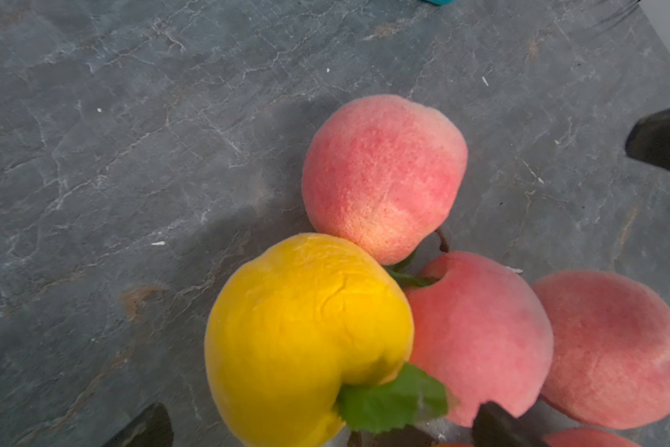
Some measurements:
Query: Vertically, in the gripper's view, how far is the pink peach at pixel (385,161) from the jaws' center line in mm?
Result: up by 55
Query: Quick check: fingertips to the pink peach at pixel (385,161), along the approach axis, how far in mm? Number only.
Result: 63
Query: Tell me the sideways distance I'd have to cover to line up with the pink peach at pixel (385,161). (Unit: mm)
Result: right by 26
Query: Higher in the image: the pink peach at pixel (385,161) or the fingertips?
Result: the pink peach at pixel (385,161)
